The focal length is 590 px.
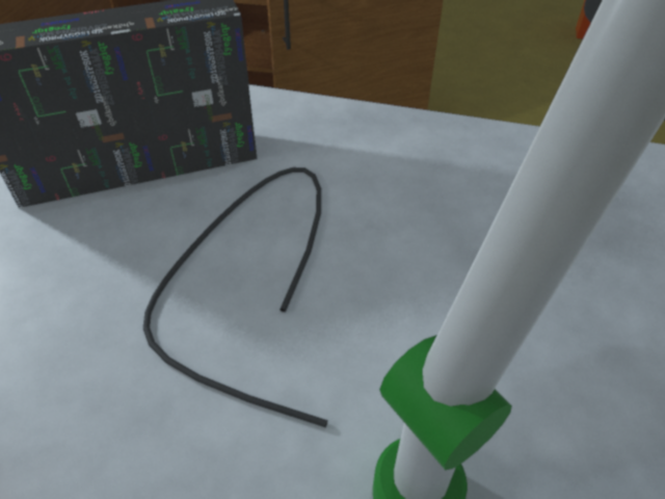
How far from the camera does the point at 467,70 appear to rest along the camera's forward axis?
6.823 ft

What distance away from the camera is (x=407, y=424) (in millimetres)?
351

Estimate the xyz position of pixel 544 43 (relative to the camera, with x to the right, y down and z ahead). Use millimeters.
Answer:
(798, -775, 2210)

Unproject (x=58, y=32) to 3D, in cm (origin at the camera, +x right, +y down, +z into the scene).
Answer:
(-27.1, -21.4, 58.3)

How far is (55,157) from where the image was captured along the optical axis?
0.657 m

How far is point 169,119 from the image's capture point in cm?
66.9

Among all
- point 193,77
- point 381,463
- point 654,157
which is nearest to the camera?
point 381,463

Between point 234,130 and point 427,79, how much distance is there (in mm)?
1020

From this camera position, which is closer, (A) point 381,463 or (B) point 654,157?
(A) point 381,463

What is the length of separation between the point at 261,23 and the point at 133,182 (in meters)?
1.317

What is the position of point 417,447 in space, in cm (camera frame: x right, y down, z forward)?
(5.3, 12.5, 37.1)

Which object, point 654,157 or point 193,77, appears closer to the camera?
point 193,77

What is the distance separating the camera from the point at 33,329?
57.5 cm

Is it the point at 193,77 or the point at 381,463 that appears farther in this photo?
the point at 193,77

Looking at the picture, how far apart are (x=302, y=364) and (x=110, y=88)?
0.352 metres

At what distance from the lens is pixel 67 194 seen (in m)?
0.696

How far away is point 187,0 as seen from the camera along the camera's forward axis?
632 millimetres

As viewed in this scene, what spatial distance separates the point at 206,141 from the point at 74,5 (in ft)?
3.445

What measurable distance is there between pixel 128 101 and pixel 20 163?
0.458ft

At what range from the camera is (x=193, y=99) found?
2.170 ft

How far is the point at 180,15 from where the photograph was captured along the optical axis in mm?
609

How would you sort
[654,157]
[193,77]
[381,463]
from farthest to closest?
[654,157] > [193,77] > [381,463]

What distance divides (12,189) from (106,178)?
0.101 meters
